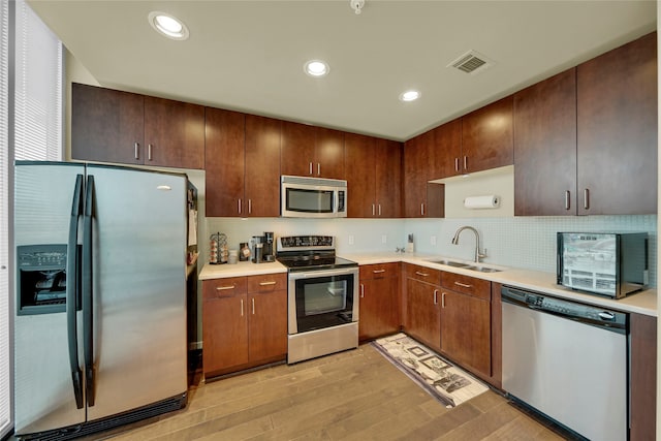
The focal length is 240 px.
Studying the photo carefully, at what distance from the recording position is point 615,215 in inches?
63.2

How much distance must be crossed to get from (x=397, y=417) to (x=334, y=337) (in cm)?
90

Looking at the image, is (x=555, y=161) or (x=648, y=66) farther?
(x=555, y=161)

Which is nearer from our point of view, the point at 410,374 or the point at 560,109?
the point at 560,109

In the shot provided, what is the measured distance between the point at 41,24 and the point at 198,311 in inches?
110

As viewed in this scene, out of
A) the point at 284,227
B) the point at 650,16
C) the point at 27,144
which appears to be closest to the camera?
the point at 650,16

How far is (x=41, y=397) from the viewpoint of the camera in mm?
1417

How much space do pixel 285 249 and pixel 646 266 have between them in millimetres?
2925

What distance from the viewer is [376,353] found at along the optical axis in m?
2.48

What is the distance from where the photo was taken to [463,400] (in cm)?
185

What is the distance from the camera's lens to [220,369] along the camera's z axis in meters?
2.07

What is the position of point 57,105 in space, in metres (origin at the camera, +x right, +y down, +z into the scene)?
(-2.33, -0.98, 2.00)

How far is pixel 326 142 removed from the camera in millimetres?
2801

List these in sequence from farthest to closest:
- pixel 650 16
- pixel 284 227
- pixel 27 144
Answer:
pixel 284 227
pixel 27 144
pixel 650 16

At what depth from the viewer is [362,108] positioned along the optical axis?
7.74 ft

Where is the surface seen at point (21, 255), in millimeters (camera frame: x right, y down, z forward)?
(-1818, 206, 1382)

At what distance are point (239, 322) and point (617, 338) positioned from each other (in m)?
2.57

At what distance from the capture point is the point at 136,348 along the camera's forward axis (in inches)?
63.3

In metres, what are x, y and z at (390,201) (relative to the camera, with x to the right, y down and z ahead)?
(0.82, -0.25, 3.21)

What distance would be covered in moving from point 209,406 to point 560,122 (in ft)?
11.1

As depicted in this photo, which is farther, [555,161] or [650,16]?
[555,161]

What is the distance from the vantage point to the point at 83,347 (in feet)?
4.82

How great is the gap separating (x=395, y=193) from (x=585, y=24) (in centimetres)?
212
